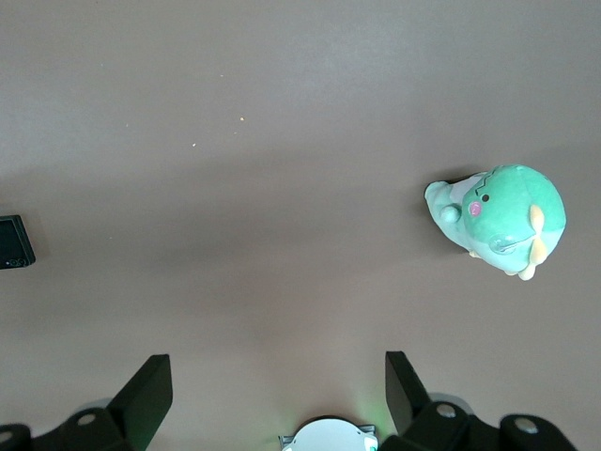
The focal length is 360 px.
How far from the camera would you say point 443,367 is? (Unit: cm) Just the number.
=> 65.6
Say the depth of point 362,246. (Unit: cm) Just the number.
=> 58.0
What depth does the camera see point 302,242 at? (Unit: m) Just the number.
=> 0.578
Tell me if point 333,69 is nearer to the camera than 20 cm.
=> no
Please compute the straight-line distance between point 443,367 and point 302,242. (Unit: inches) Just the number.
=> 13.9
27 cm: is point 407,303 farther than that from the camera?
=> yes
